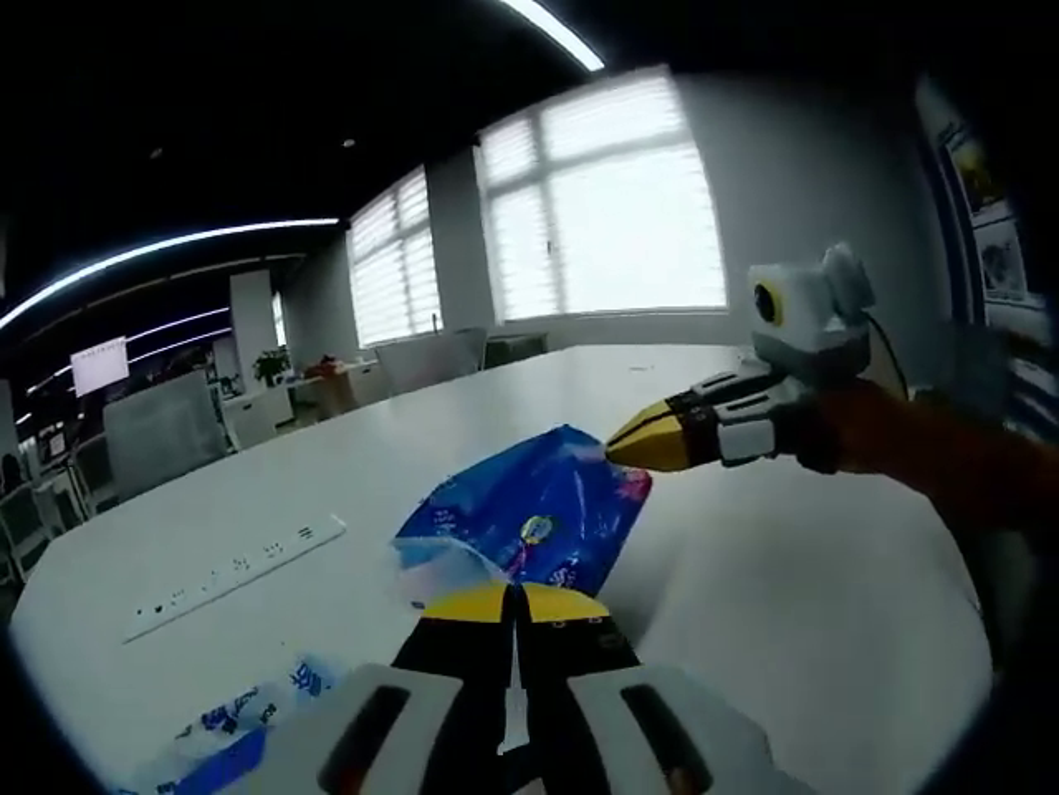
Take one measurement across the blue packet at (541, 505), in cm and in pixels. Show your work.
Actual size ≈ 10.9 cm
Edges: (434, 491), (636, 518)
Size in pixels = √((636 − 434)² + (518 − 491)²) = 204 px
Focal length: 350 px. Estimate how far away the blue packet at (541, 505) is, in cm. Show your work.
Depth = focal length × actual size / size in pixels = 350 × 10.9 / 204 = 18.7 cm
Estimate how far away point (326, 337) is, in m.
4.699
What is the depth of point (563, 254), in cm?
225.8
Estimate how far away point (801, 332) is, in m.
0.138
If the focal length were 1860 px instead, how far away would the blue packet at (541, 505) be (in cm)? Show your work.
Depth = focal length × actual size / size in pixels = 1860 × 10.9 / 204 = 99.4 cm
